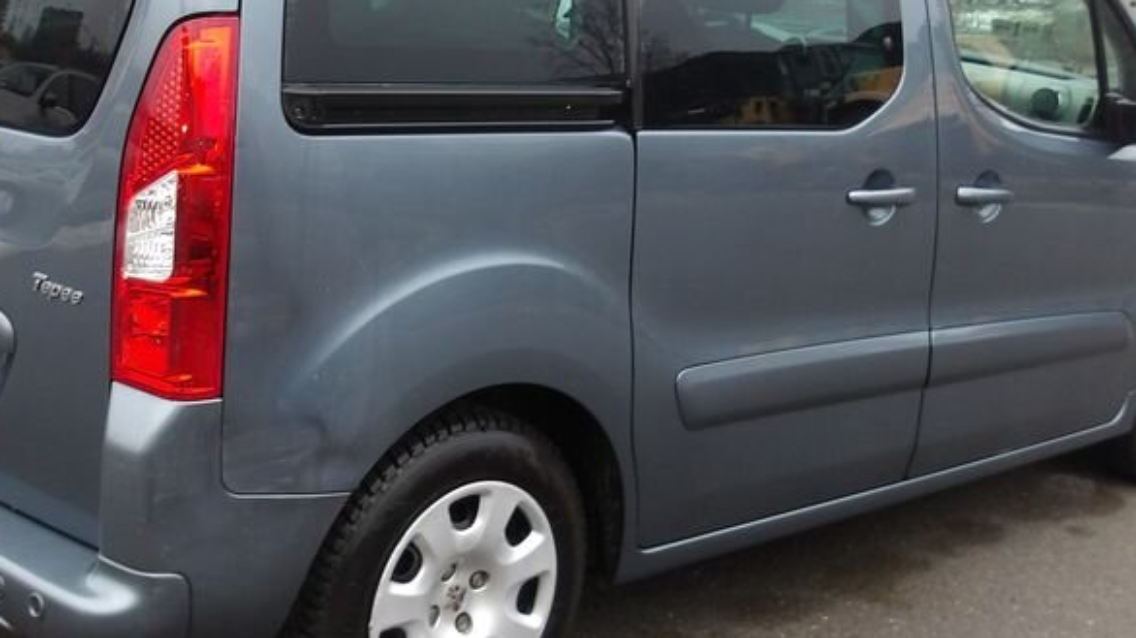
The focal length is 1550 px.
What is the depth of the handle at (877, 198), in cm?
310.9
